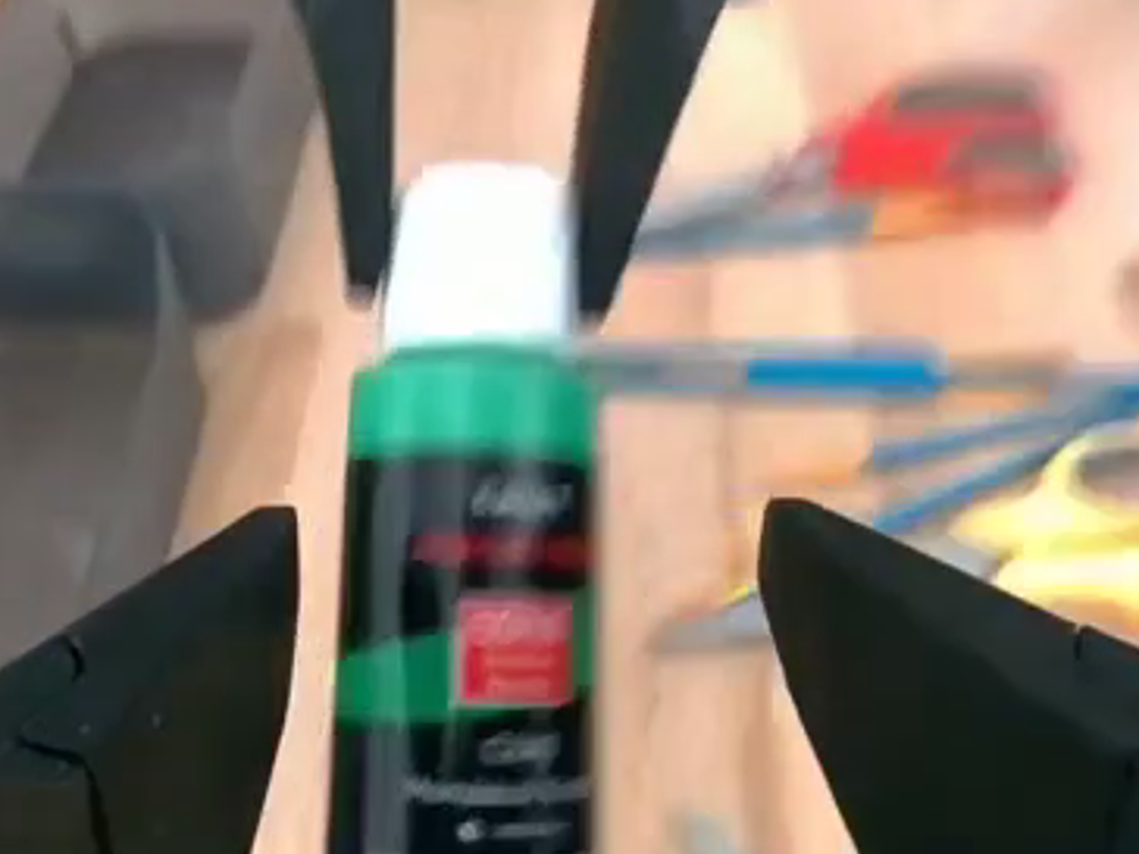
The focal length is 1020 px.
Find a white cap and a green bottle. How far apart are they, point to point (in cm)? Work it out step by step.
White cap: pixel (480, 270), depth ≈ 12.5 cm
Green bottle: pixel (467, 599), depth ≈ 11.0 cm
Gap across the image ≈ 3.7 cm
Depth gap = 12.5 − 11.0 = 1.5 cm
Total distance = √(gap across the image² + depth gap²) = √(3.7² + 1.5²) = 4.0 cm
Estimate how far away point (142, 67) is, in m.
0.48
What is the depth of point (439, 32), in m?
0.47
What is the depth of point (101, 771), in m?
0.06
